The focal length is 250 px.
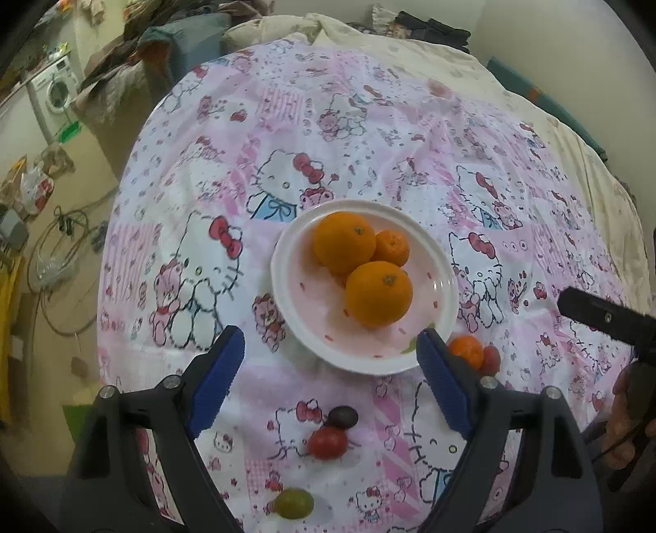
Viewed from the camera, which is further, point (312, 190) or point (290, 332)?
point (312, 190)

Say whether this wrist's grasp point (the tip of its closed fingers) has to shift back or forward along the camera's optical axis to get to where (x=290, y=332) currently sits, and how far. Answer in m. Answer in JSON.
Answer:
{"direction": "forward", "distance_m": 0.088}

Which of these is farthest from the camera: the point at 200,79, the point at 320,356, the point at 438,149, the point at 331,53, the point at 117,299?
the point at 331,53

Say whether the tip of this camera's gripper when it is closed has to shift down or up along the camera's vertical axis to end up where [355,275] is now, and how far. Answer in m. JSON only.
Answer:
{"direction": "up", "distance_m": 0.024}

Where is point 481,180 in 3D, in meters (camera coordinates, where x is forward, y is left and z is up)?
(0.380, -0.274, 0.150)

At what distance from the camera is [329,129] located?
38.6 centimetres

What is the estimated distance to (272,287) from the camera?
23.5 cm

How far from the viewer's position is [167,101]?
26.5 centimetres

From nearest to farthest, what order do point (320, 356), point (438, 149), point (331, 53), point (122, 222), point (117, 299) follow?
point (320, 356)
point (117, 299)
point (122, 222)
point (438, 149)
point (331, 53)

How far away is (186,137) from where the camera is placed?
293 millimetres

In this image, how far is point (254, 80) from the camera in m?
0.37

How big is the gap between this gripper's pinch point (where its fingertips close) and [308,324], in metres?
0.09

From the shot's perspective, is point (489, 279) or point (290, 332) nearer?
point (290, 332)

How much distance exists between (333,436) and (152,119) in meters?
0.44

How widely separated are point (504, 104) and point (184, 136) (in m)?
1.11

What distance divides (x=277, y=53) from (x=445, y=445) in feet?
2.49

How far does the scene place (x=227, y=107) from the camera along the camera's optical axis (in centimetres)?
33.5

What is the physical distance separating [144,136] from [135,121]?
1.222 feet

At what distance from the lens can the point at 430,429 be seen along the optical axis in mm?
189

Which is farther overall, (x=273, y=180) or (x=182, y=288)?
(x=273, y=180)

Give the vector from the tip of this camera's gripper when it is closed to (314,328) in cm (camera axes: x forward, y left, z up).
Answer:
(8.8, 1.3, -2.3)

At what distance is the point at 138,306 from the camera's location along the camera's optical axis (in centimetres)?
19.9

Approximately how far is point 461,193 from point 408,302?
0.25m

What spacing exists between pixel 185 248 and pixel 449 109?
0.60 metres

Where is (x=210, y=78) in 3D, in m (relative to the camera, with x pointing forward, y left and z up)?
(0.307, 0.201, 0.313)

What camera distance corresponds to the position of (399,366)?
0.20m

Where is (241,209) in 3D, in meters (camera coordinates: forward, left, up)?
(0.265, 0.098, 0.060)
